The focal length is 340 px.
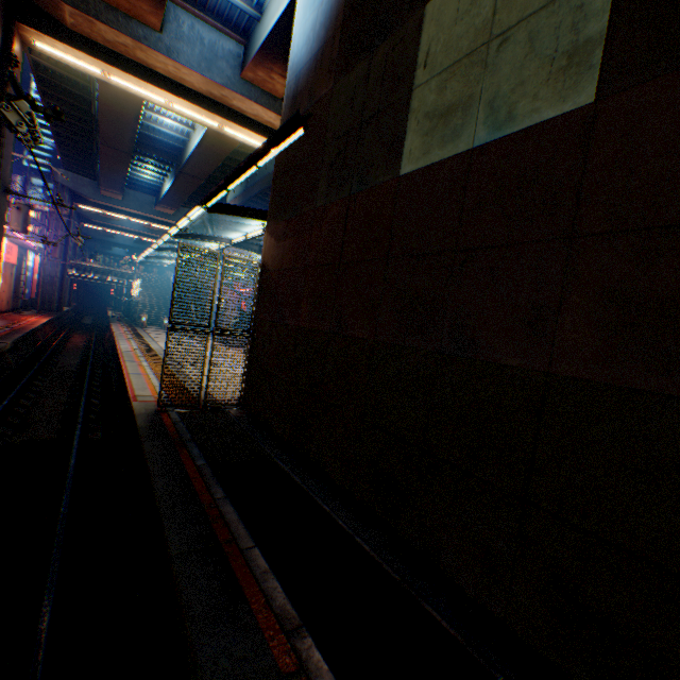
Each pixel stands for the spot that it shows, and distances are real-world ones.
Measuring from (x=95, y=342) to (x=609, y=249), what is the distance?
32.7 metres

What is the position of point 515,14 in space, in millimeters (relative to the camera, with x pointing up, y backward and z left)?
(4392, -4586, -2372)

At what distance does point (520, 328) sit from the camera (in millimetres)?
4133

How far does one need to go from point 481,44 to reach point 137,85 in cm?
1660

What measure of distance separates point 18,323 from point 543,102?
31.8m

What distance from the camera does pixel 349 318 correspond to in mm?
6992

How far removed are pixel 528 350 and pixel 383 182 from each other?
426 centimetres

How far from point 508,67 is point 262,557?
7.37 meters

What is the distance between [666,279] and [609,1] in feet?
10.5

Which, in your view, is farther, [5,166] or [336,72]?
[5,166]

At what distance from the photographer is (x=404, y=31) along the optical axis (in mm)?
6449

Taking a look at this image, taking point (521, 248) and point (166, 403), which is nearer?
point (521, 248)

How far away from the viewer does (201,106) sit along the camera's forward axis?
53.2 ft

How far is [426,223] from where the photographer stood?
5523 mm

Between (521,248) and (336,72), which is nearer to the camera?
(521,248)

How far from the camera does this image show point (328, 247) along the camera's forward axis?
7902 mm

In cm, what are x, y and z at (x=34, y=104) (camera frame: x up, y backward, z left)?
(389, -562, 505)

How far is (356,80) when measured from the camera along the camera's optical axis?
7637 mm

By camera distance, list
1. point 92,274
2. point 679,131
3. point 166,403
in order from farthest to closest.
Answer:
point 92,274, point 166,403, point 679,131

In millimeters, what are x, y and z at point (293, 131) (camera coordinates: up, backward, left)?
(3732, -6078, 826)

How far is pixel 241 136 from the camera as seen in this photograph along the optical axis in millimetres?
18031

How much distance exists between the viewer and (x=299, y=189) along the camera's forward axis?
9477 mm

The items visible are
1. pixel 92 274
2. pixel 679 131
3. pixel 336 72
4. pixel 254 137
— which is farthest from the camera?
pixel 92 274
